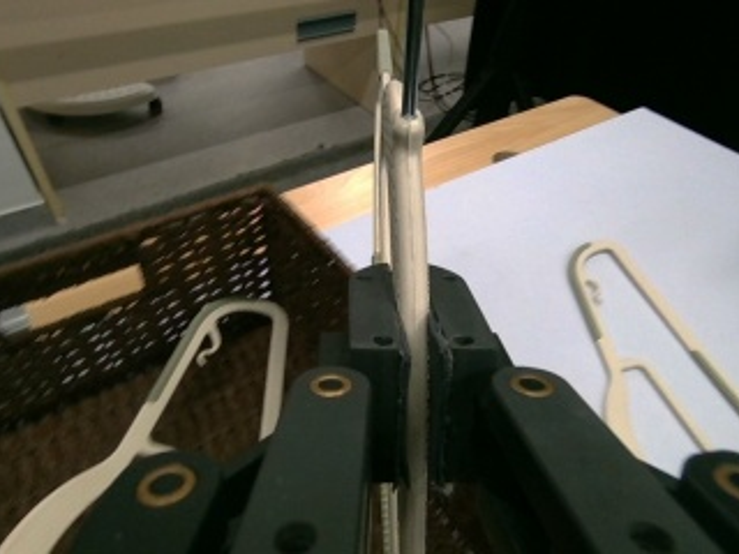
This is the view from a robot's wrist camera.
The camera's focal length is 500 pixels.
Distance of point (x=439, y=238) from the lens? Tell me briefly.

0.486 m from the camera.

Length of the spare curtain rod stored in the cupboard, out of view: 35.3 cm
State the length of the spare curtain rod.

The spare curtain rod is 35.3 cm long.

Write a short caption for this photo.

Gripper holding a pale hanger

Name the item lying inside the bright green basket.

The basket is dark brown, not bright green, and a cream-coloured hanger lies inside it.

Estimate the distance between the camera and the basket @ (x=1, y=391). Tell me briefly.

Somewhere near 0.294 m.

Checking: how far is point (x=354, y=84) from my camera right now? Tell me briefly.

Estimated at 1.927 m.

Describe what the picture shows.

A black gripper holds a cream-coloured hanger upright between a brown woven basket with a similar hanger in it and a white surface with another hanger on it.

